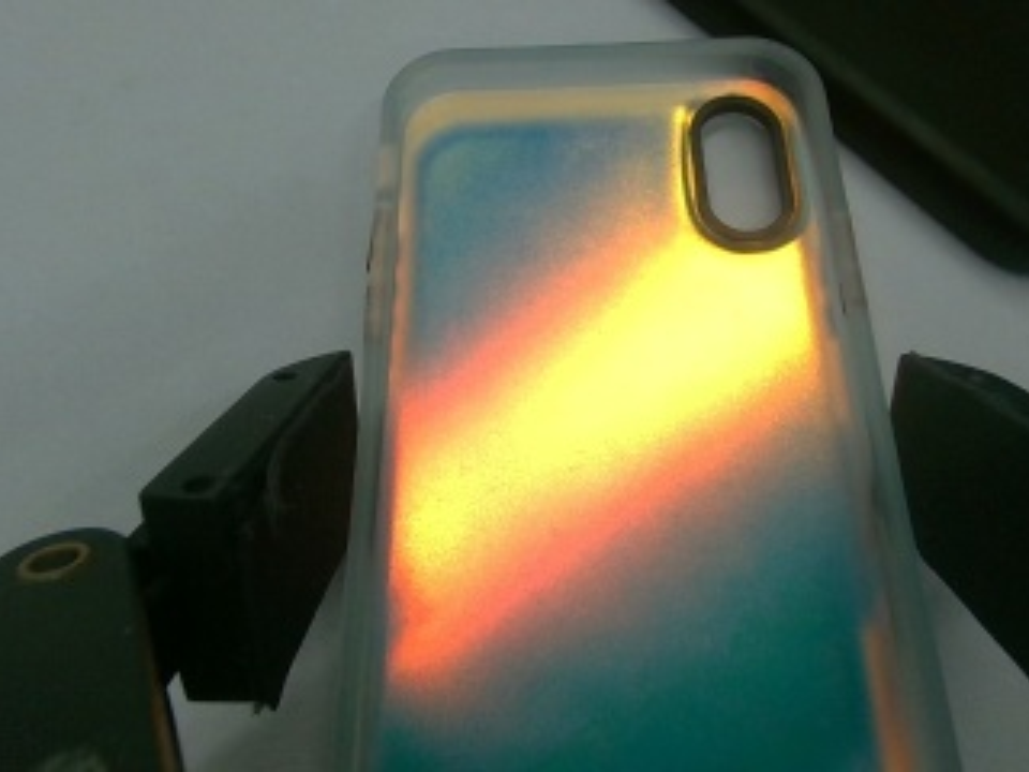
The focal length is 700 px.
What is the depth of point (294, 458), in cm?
7.3
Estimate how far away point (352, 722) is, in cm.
7.9
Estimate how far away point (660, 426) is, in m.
0.09
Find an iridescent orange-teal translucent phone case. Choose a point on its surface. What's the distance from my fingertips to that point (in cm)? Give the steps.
Where the fingertips would meet: at (612, 398), depth ≈ 11.2 cm
Iridescent orange-teal translucent phone case: at (625, 435), depth ≈ 9.0 cm
Ahead = object depth − fingertip depth = 9.0 − 11.2 = -2.2 cm
Right of the fingertips ≈ 0.0 cm
Down from the fingertips ≈ 0.4 cm
Distance = √(ahead² + right² + down²) = √((-2.2)² + 0.0² + 0.4²) = 2.2 cm
